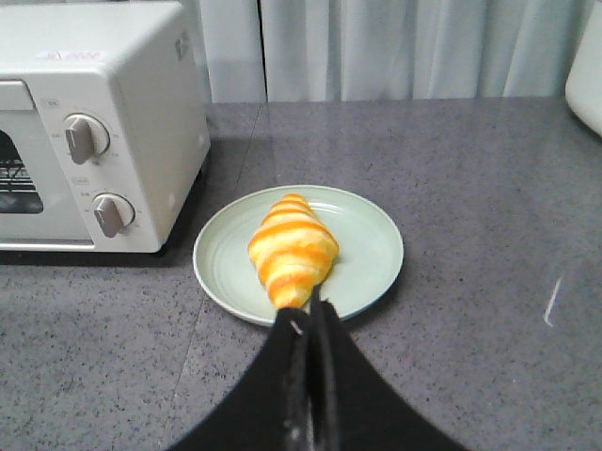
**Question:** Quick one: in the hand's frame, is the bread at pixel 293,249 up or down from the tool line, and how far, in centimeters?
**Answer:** down 10.0

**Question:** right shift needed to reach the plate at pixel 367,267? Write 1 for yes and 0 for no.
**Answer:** 1

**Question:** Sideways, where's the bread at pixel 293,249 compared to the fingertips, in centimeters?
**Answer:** left 0.9

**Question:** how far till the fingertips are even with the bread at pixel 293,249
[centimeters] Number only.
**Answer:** 27.1

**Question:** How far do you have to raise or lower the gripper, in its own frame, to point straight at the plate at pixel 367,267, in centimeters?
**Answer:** down 13.0

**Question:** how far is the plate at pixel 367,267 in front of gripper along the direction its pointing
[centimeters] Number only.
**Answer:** 29.5

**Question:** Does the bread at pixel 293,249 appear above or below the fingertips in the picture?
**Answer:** above

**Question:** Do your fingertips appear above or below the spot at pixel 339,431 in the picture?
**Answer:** above

